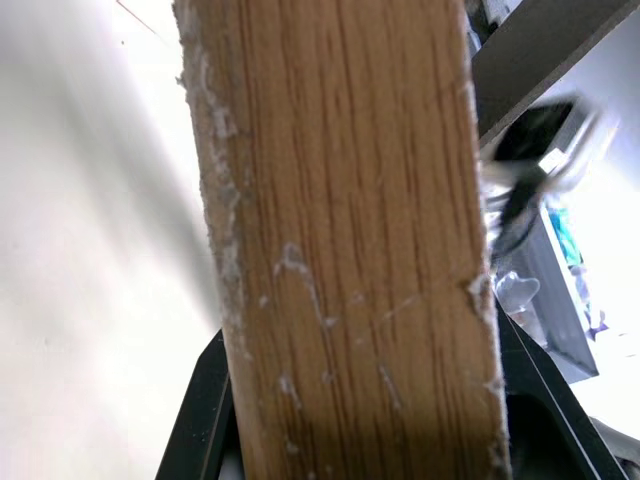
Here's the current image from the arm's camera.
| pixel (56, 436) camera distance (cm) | 14.9 |
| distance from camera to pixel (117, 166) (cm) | 25.5 |
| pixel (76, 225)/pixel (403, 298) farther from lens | pixel (76, 225) |
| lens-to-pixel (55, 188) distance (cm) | 19.7 |
